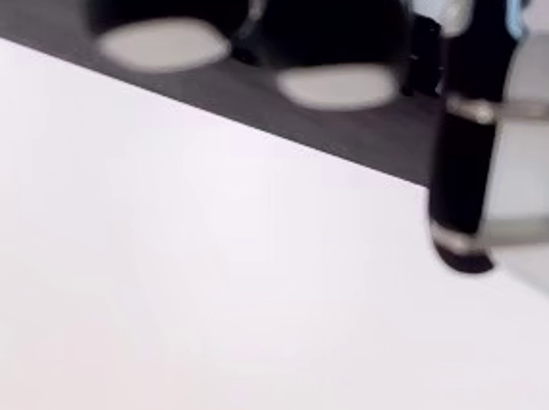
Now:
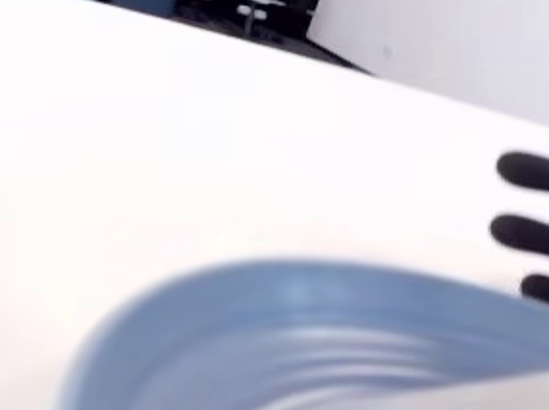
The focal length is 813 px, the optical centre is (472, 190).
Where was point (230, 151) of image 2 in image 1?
[355, 379]
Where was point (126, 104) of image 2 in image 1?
[250, 309]
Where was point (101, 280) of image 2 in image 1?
out of view
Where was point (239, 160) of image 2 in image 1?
[364, 394]
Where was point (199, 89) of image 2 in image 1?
[327, 270]
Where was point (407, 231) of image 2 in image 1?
out of view
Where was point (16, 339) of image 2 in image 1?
out of view
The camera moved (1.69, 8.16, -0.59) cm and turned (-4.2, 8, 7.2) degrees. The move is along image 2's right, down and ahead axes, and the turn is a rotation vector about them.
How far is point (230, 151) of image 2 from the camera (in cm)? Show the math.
Match in image 1: (355, 379)
Lens distortion: too large to triangulate
Depth ≈ 33.7 cm
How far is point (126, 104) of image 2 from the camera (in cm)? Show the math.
Match in image 1: (250, 309)
Lens distortion: too large to triangulate
Depth ≈ 33.8 cm
